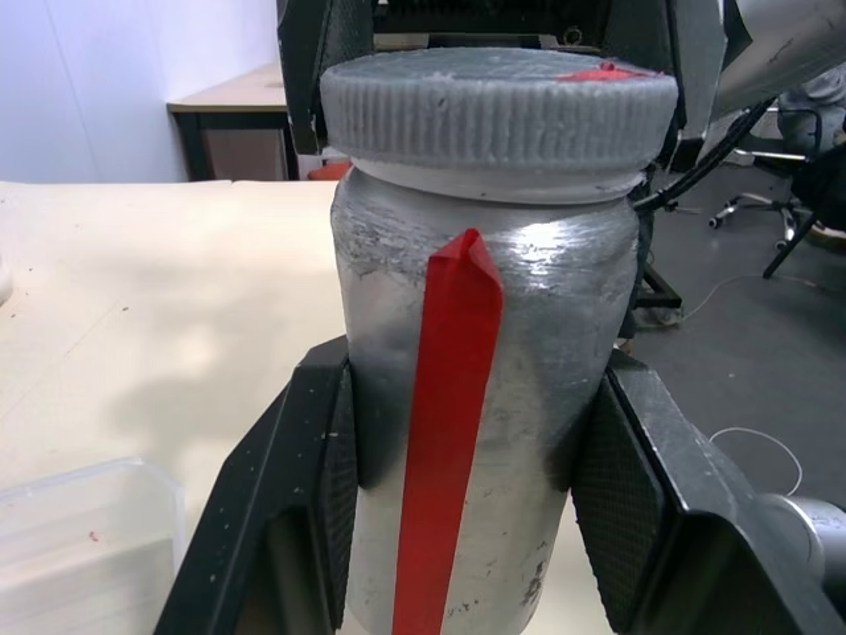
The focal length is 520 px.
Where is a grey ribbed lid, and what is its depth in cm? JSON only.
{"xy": [436, 106], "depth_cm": 5.6}
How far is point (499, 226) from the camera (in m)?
0.06
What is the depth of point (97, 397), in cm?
32.3
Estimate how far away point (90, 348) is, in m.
0.37
